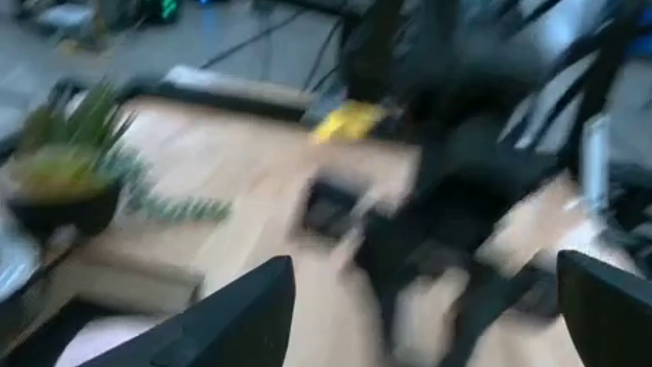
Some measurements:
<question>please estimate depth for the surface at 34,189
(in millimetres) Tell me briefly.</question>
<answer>The z-distance from the camera to the surface at 34,189 is 397 mm.</answer>
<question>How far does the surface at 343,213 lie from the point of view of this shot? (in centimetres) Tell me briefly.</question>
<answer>The camera sees the surface at 343,213 at a depth of 28.2 cm.</answer>
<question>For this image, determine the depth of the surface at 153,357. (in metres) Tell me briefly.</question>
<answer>The estimated depth of the surface at 153,357 from the camera is 0.064 m.</answer>
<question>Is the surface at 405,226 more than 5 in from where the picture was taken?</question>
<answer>yes</answer>
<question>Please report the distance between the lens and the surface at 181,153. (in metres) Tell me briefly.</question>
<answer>From where the picture was taken, the surface at 181,153 is about 0.629 m away.</answer>
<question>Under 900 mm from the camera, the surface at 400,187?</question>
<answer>yes</answer>
